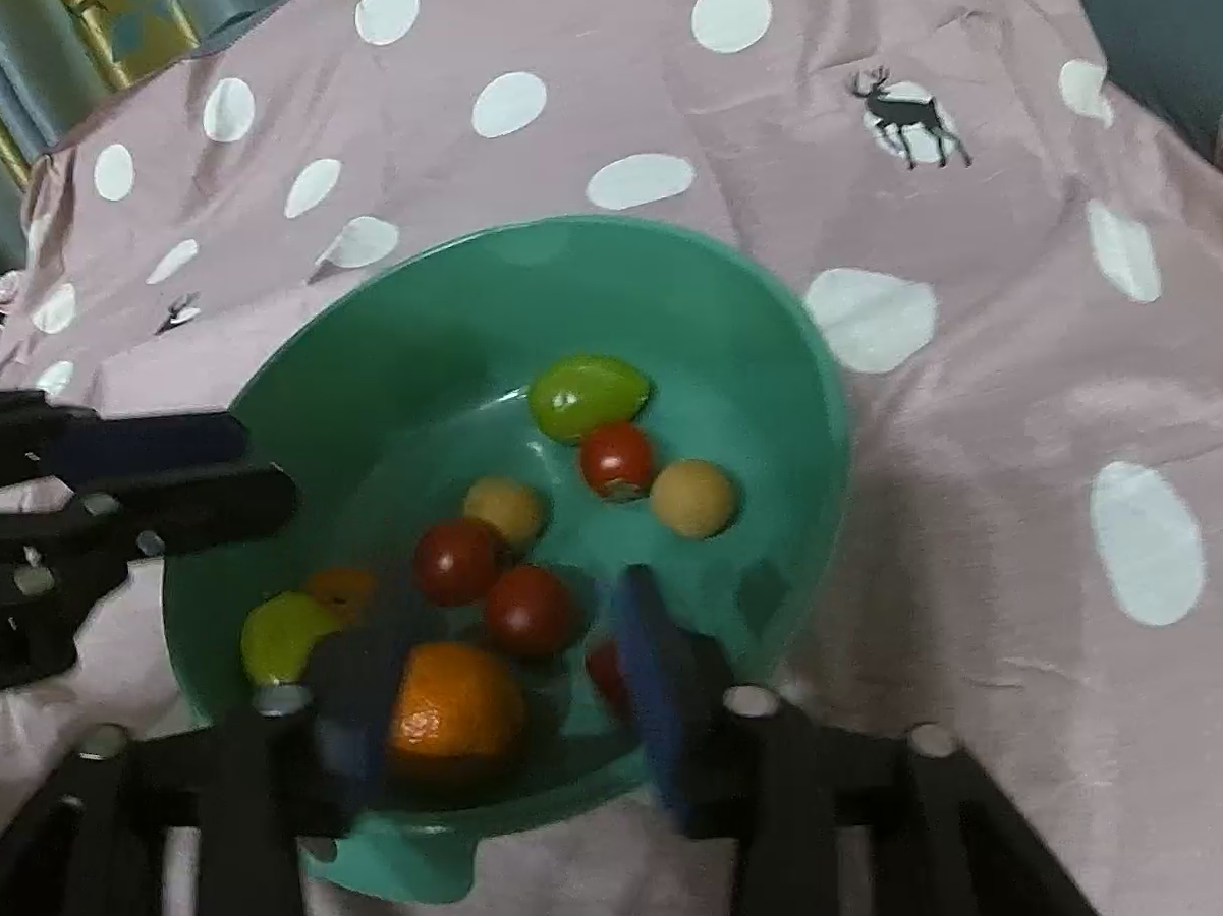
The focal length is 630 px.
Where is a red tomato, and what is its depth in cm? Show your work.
Position in the image: (459, 552)
Edge pixels: (457, 518), (457, 605)
Size in the image = 605 - 518 = 87 px
Real size ≈ 2.9 cm
Distance from the camera = focal length · real size / size in the image = 630 · 2.9 / 87 = 21.0 cm
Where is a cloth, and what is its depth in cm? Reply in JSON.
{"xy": [799, 29], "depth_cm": 36.1}
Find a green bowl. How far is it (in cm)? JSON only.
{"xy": [397, 400], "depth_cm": 26.1}
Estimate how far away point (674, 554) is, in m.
0.201
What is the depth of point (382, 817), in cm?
9.5
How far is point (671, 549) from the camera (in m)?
0.202
